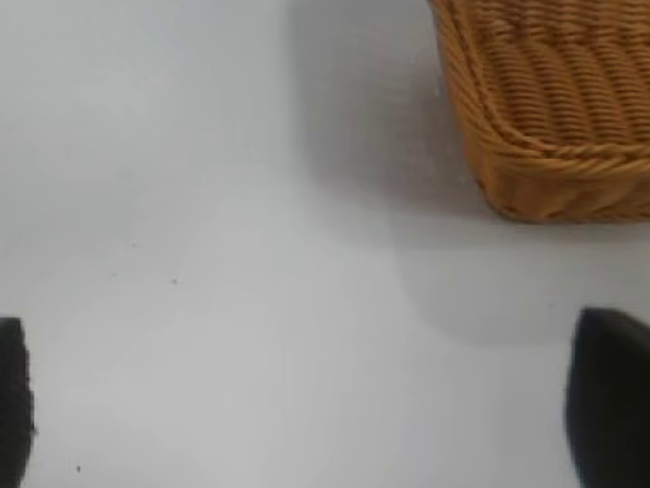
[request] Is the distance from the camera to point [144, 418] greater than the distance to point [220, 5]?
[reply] No
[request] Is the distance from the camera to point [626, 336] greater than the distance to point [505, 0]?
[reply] No
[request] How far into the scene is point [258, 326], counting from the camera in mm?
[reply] 419 mm
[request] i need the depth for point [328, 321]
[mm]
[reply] 424 mm
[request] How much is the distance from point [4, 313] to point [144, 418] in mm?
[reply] 85 mm
